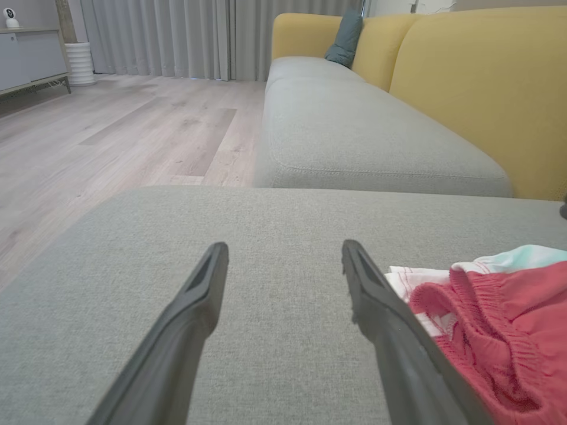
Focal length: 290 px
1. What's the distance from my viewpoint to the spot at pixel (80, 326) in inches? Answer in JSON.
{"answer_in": 8.4}
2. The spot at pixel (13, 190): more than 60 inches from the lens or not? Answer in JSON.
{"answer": false}
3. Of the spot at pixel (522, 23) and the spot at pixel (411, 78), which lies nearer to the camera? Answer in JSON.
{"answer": "spot at pixel (522, 23)"}
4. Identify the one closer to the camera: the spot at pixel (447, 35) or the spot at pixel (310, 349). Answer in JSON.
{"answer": "spot at pixel (310, 349)"}
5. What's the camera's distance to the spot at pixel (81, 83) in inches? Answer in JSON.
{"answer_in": 108.5}
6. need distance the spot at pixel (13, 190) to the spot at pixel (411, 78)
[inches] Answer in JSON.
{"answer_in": 66.1}
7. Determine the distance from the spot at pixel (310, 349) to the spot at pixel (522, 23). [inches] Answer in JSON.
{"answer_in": 37.5}
